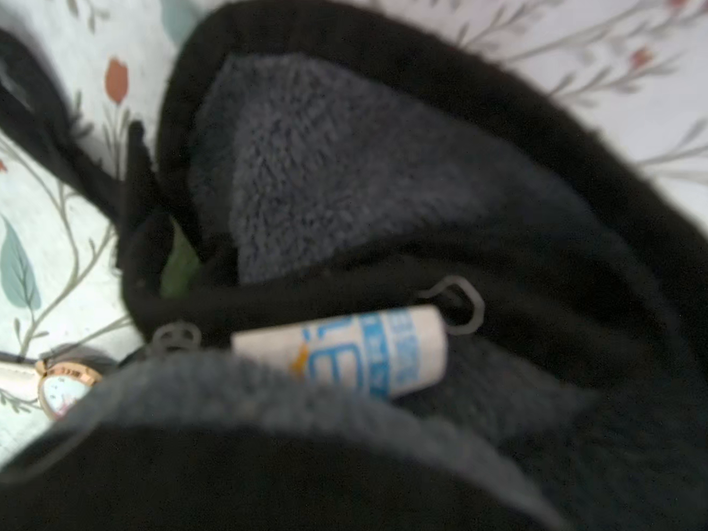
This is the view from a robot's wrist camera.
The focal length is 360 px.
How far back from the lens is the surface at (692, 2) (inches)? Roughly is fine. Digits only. 3
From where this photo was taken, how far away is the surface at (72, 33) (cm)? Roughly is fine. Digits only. 8
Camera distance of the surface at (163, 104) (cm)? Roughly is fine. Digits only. 8
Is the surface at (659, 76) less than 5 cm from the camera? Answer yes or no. no
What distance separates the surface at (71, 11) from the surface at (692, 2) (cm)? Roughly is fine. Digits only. 13
